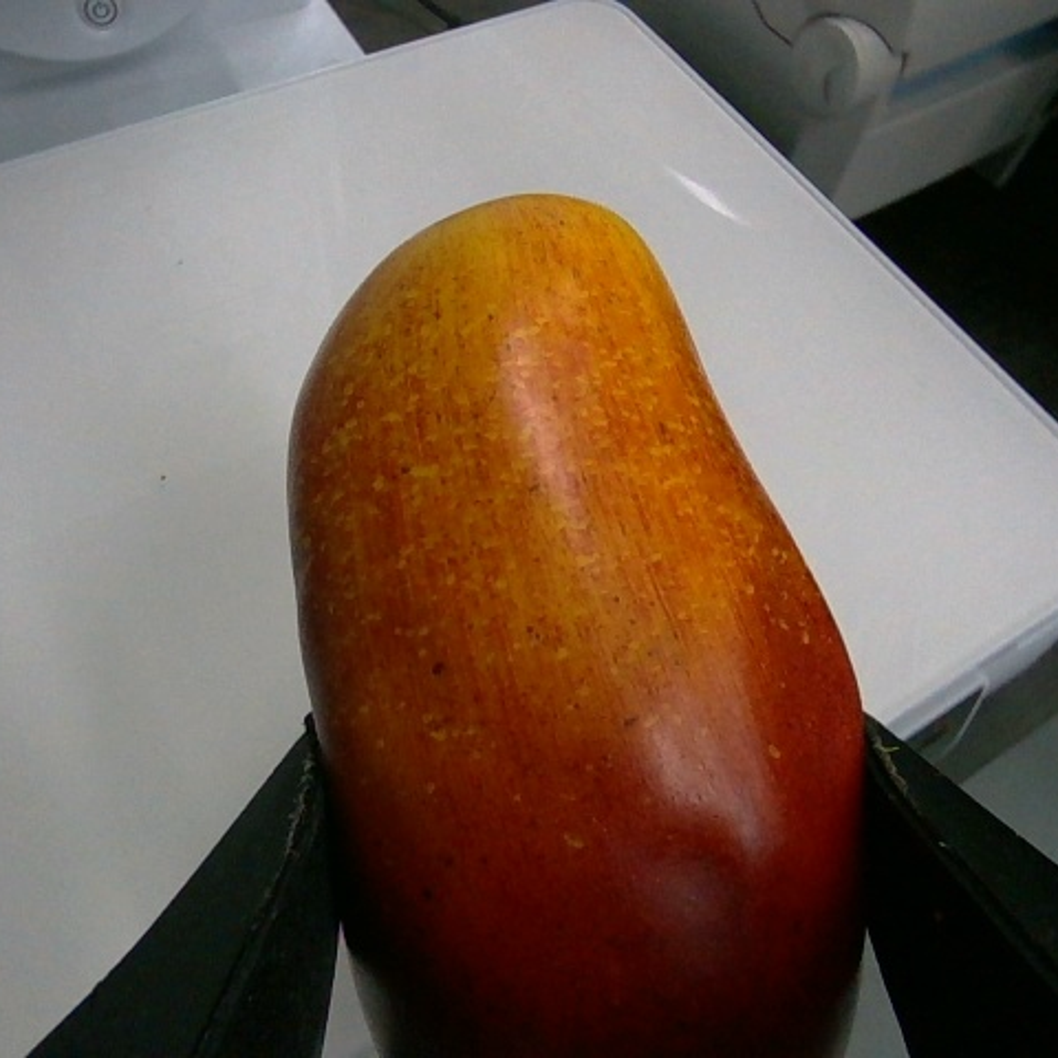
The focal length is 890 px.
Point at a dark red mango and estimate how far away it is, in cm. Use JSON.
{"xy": [576, 638], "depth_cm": 7.5}
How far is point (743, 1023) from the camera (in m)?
0.074
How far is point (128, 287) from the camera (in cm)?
28.1
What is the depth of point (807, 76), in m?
0.350
